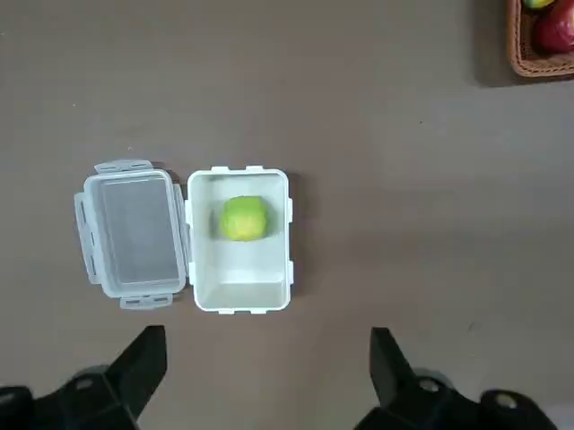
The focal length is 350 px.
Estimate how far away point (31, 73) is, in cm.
59.2
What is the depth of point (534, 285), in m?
0.640
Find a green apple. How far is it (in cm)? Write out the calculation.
Location: (244, 217)
Edge pixels: (243, 196), (243, 240)
Size in pixels = 240 - 196 = 44 px
Real size ≈ 6.9 cm
Depth = focal length * real size / size in pixels = 350 * 6.9 / 44 = 54.9 cm
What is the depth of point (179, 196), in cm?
60.9
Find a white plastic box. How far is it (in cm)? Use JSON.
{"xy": [150, 242], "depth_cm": 63.6}
